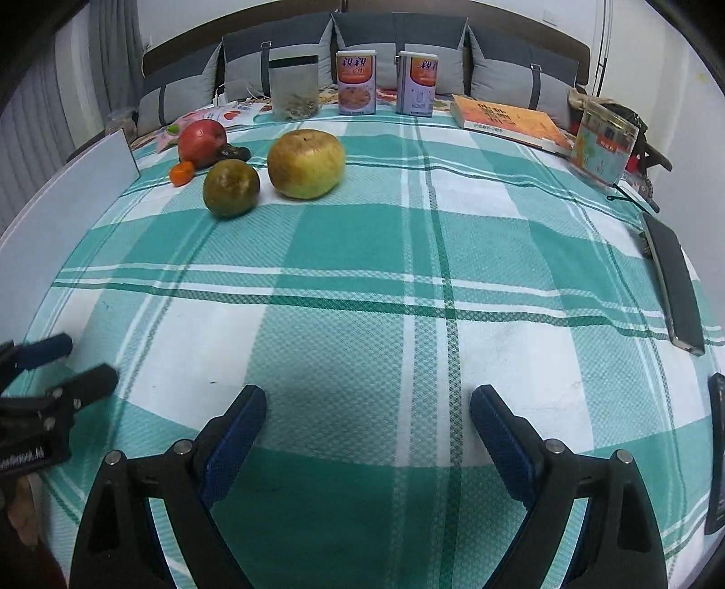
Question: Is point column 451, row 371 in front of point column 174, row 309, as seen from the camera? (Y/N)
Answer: Y.

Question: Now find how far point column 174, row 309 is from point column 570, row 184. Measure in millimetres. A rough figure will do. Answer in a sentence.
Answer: The distance is about 432 mm.

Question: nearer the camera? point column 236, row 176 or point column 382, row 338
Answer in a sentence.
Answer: That would be point column 382, row 338.

